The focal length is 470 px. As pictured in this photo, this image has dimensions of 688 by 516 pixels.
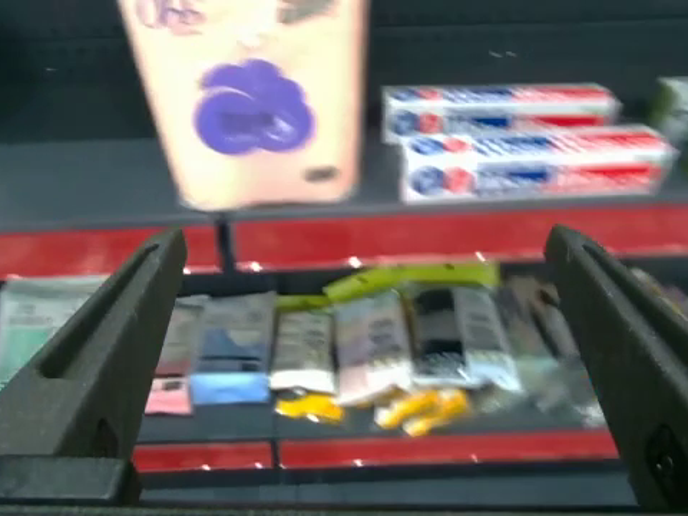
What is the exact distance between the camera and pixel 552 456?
69.0 cm

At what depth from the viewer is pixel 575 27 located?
583 mm

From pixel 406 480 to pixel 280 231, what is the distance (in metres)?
0.795

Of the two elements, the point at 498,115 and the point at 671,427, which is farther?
the point at 498,115

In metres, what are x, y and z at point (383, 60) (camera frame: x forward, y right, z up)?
(0.590, 0.047, 0.244)

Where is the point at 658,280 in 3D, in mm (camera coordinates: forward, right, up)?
(906, 583, -42)

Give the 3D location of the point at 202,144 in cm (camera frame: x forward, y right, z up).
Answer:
(34.7, -10.6, 8.4)

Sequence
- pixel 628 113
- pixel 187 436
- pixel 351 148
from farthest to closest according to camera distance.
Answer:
pixel 187 436 → pixel 628 113 → pixel 351 148

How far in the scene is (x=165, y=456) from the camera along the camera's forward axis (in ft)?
2.226

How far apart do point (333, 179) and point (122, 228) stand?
177 millimetres

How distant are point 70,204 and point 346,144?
0.242 meters

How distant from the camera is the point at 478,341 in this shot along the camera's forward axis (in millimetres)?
671

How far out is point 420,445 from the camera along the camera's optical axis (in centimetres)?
67.4

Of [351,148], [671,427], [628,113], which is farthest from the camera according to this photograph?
[628,113]

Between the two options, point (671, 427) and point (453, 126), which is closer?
point (671, 427)

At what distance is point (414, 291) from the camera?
74.7cm

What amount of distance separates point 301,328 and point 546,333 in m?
0.378

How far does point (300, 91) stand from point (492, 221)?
0.185 meters

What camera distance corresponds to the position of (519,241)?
15.71 inches

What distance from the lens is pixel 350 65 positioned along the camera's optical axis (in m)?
0.330

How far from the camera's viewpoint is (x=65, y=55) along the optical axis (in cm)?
55.8

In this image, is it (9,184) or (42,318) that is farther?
(42,318)

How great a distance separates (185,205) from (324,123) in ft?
0.456
